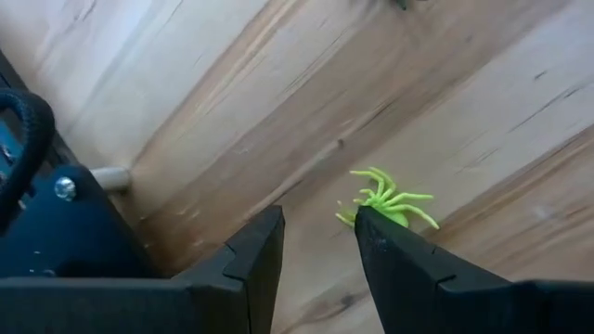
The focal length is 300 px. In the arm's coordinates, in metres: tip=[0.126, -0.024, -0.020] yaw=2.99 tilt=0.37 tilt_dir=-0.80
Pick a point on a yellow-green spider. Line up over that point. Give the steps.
Yellow-green spider: pixel (385, 200)
Spot straight below the gripper: (327, 222)
Error right in the picture ≈ 0.020 m
Error up in the picture ≈ 0.010 m
Picture right, in the arm's axes = (cos(yaw), sin(yaw)) = (cos(2.99), sin(2.99)) = (-0.989, 0.151)
Picture up, in the arm's axes = (-sin(yaw), cos(yaw)) = (-0.151, -0.989)
Move = error right × picture right + error up × picture up = 0.020 × (-0.989, 0.151) + 0.010 × (-0.151, -0.989) = (-0.021, -0.007) m
Target = tip + move = (0.126, -0.024) + (-0.021, -0.007) = (0.105, -0.031) m
Distance to move = √((-0.021)² + (-0.007)²) = 0.022 m
Lined up before moving (within 0.02 m)? 0.022 ≥ 0.02, so no
